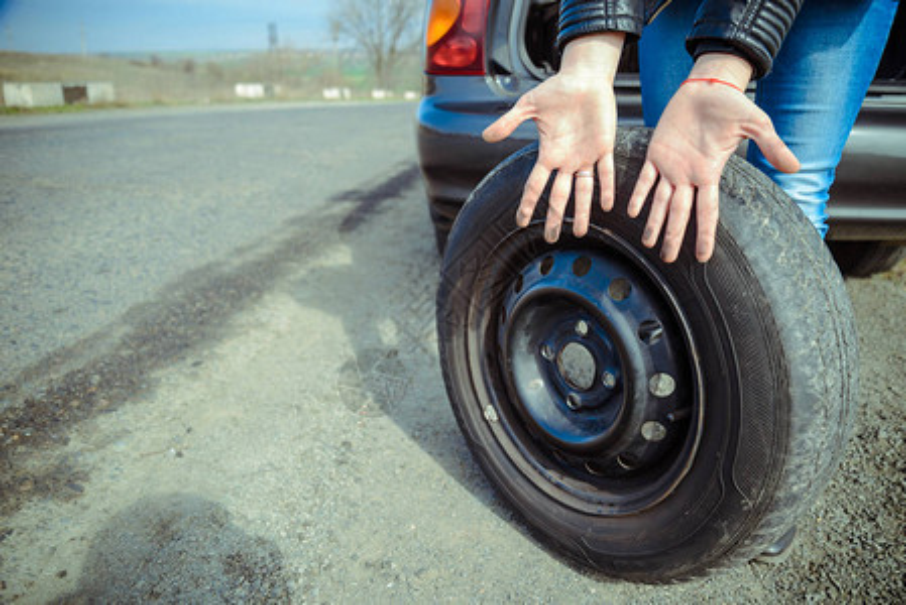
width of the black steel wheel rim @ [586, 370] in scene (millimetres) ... 388
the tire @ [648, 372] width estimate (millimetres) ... 499
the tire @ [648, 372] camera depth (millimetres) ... 749
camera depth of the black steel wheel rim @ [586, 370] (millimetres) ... 845
